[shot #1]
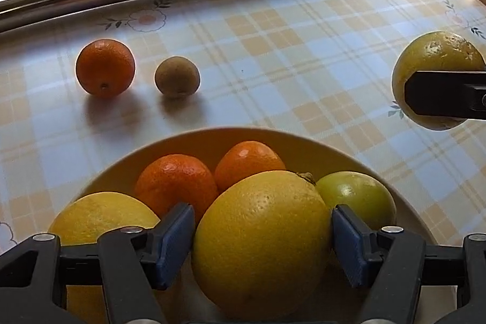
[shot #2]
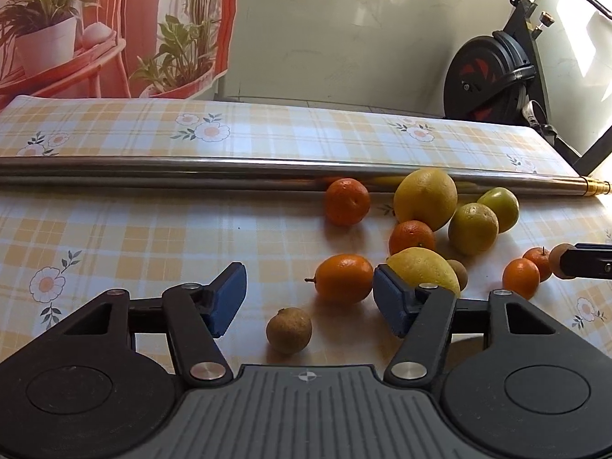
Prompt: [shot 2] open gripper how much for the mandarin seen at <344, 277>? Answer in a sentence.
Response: A gripper closing on the mandarin seen at <344, 277> needs an opening of about 4.0 cm.

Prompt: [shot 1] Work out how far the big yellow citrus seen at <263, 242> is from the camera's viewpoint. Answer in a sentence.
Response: The distance between the lens and the big yellow citrus seen at <263, 242> is 11.7 cm.

